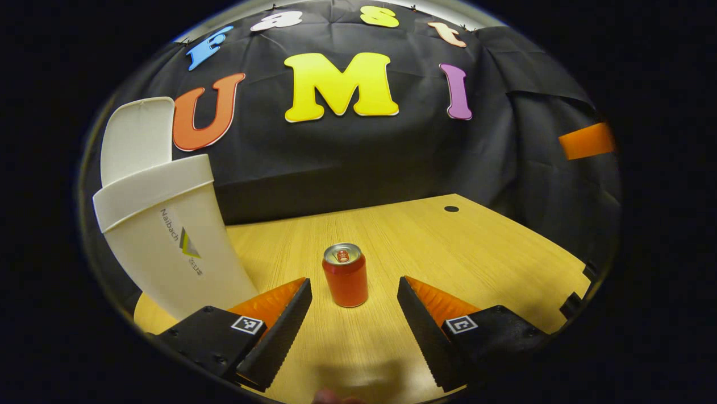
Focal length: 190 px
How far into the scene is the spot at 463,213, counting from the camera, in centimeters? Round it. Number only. 52
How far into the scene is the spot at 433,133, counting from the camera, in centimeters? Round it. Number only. 56
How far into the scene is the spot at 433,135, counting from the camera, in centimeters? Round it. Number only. 56
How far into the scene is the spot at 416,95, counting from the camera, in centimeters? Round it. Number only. 50
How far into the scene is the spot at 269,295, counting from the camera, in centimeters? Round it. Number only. 10
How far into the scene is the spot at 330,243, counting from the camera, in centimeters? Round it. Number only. 43
